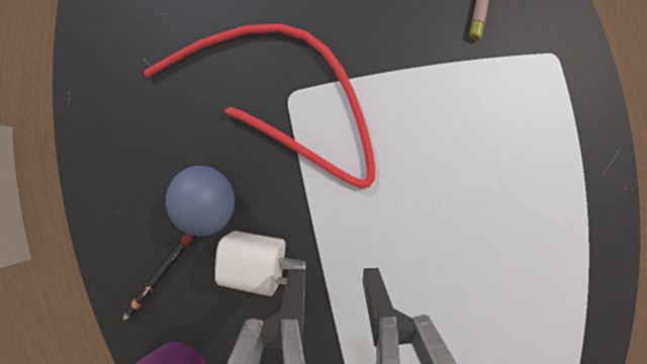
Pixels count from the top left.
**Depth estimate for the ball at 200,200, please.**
The depth is 0.163 m.

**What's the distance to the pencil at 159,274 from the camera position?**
The pencil at 159,274 sits about 0.201 m away.

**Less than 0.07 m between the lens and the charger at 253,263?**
Nope

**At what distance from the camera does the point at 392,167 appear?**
The point at 392,167 sits about 0.196 m away.

